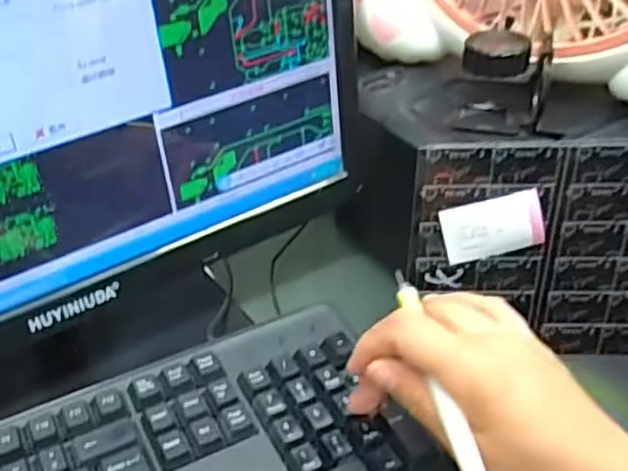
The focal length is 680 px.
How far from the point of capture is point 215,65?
1.272 feet

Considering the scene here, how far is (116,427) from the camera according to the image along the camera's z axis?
0.358m

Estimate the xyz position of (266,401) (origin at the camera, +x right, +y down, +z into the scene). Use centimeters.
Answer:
(-2.8, 9.4, 38.0)

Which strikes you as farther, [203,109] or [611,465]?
[203,109]

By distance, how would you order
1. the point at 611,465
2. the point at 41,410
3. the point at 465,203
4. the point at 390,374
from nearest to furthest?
the point at 611,465 < the point at 390,374 < the point at 41,410 < the point at 465,203

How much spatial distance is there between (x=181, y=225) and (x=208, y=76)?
92mm

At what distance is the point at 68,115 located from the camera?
347mm

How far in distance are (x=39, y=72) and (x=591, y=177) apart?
0.314 metres

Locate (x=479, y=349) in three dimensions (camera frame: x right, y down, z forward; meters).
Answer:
(0.071, 0.050, 0.306)

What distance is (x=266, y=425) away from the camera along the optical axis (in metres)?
0.371

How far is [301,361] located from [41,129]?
19.8 centimetres

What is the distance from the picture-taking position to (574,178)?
41.6 cm

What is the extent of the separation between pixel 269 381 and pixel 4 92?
212 mm

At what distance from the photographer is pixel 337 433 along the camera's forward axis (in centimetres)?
36.9

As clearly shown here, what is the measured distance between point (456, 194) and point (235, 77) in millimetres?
149

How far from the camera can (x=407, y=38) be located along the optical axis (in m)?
0.513

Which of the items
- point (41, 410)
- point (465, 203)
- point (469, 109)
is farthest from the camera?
point (469, 109)

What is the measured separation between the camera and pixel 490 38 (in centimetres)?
42.3

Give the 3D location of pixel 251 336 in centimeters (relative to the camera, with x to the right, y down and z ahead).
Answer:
(-4.1, 6.4, 42.2)

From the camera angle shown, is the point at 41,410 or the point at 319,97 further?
the point at 319,97

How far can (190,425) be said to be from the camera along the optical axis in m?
0.364

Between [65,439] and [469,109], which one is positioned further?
[469,109]

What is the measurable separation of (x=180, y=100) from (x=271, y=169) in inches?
3.24
